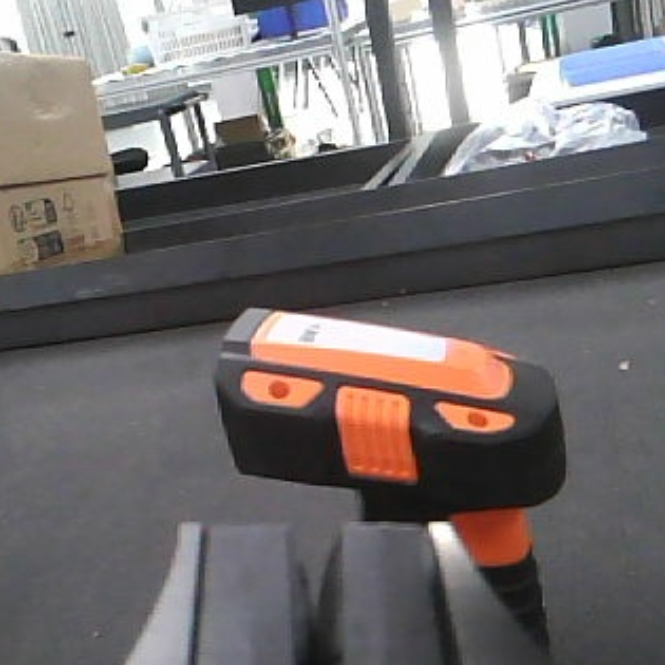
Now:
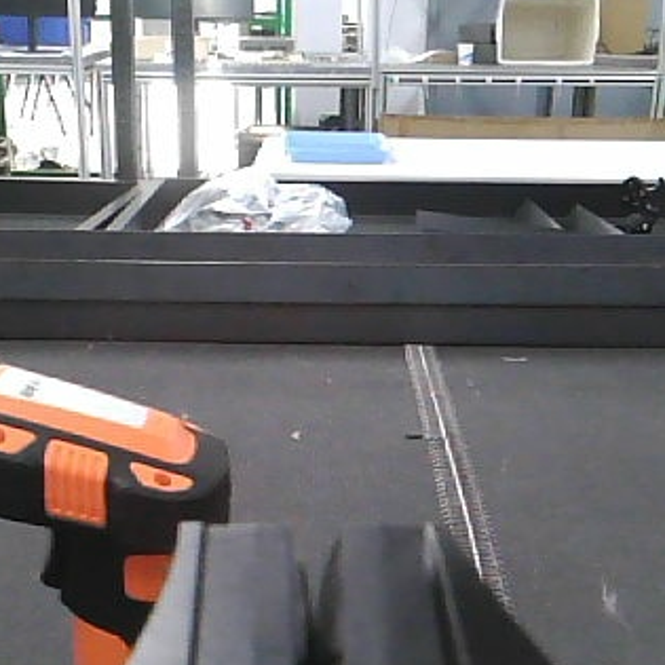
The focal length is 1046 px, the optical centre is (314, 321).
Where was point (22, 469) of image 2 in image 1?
[312, 424]
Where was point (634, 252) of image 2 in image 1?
out of view
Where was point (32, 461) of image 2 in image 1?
[323, 413]
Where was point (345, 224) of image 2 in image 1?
[640, 137]
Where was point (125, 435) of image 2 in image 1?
[425, 373]
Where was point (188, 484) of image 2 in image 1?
[509, 422]
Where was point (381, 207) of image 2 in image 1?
out of view
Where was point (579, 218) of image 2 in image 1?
out of view
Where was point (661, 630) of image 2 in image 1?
out of view
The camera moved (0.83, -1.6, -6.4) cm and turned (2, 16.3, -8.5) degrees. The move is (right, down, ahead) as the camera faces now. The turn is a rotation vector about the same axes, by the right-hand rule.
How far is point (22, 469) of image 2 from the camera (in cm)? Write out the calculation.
In image 1: (312, 424)
Lens distortion: small
With the camera's turn undone = (312, 424) rotated by (-2, -16.3, 8.5) degrees = (-13, 442)
Disparity in x = -13 - 22 = -35 px
Pixels from centre = -13 - 314 = -327 px
Depth = (focal length * move right - pixels from centre * move ahead) / disparity = (1046 * 0.83 - (-327) * (-6.4)) / (-35) = (868.18 - 2092.8) / (-35) = -1224.62 / (-35) = 35.0 cm
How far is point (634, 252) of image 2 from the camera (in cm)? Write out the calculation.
In image 1: out of view, so can't triangulate
Depth ~ 119.5 cm
